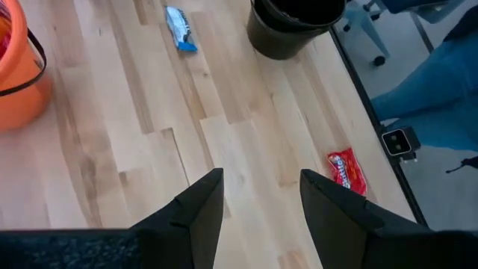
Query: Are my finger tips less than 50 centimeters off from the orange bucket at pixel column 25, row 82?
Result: Yes.
